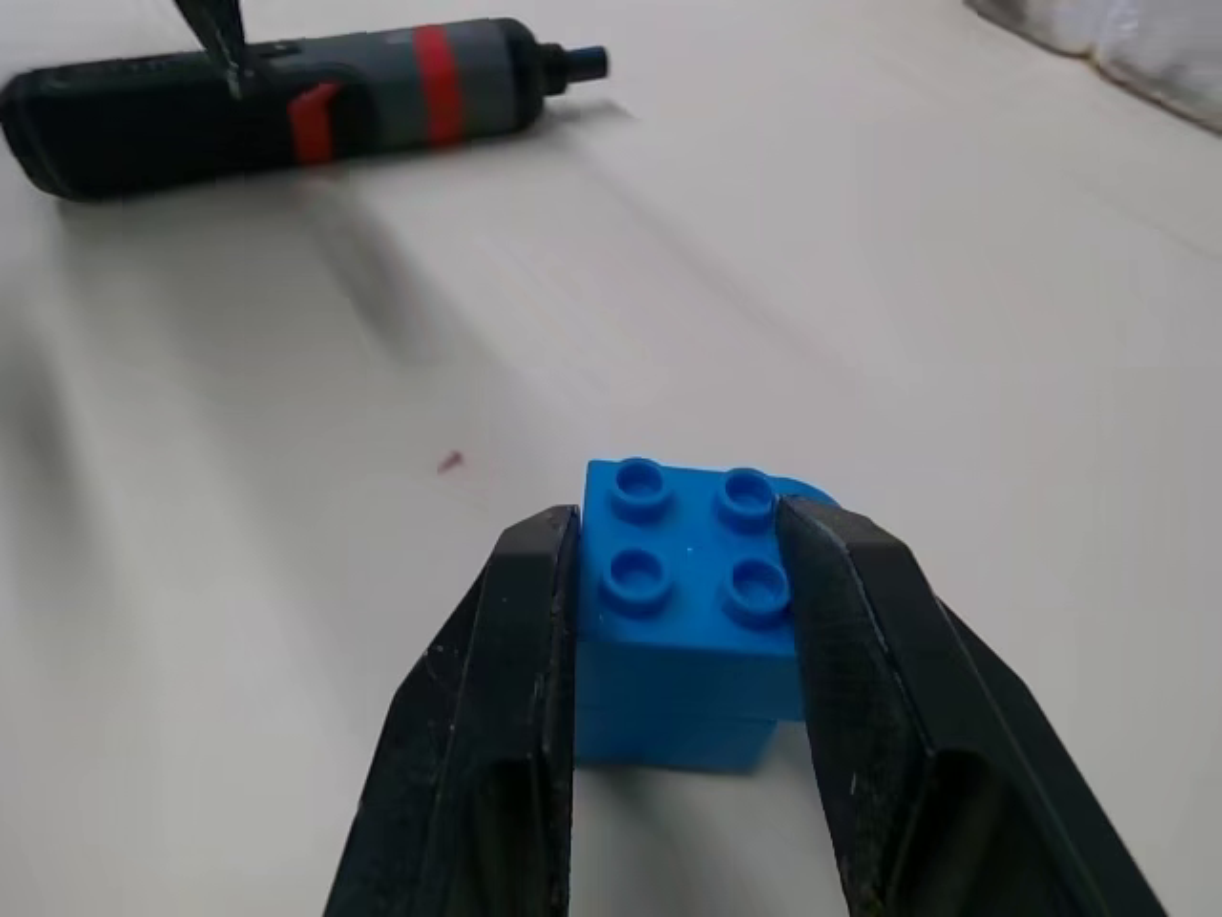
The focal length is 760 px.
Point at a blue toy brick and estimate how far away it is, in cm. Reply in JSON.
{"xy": [688, 602], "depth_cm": 9.5}
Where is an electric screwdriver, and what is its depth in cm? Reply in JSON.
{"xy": [289, 106], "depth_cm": 21.2}
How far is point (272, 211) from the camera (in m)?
0.216
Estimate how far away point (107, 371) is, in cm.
17.4
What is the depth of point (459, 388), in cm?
17.5
